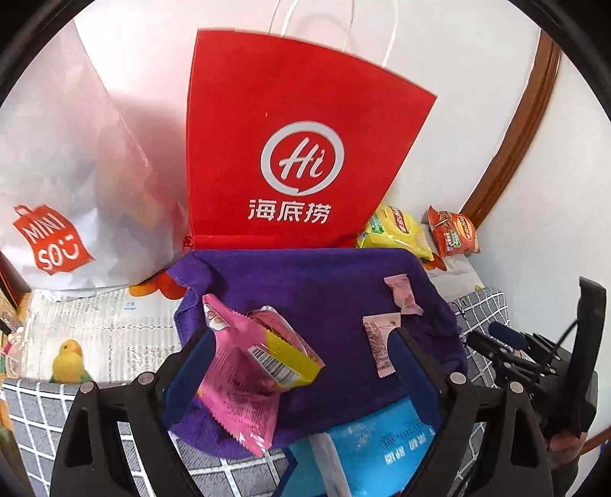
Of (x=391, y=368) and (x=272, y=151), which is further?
(x=391, y=368)

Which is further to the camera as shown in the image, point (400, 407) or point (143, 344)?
point (143, 344)

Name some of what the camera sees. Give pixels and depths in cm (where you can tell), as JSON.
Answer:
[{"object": "blue pack", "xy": [371, 444], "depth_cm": 14.7}, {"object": "purple cloth", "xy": [306, 291], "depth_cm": 30.2}, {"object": "white Miniso bag", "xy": [57, 161]}]

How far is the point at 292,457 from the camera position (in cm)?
17.0

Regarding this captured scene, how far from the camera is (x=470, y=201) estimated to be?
0.535 m

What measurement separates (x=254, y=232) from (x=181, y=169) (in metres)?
0.145

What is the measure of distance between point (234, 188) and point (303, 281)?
0.151 meters

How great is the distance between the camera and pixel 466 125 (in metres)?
0.343

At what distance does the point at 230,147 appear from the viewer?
18.4cm

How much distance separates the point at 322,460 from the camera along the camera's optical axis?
0.159 metres

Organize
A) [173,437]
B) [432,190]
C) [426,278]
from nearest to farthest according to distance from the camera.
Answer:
[173,437] < [426,278] < [432,190]

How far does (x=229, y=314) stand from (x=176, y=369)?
0.333 ft

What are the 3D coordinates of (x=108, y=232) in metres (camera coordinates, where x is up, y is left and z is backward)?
(0.030, 0.176, -0.158)

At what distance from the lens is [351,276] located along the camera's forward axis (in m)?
0.333

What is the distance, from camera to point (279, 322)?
213 mm

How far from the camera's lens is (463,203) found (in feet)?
1.806

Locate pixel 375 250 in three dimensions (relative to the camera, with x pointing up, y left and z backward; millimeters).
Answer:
(23, -112, -347)

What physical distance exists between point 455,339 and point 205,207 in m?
0.363
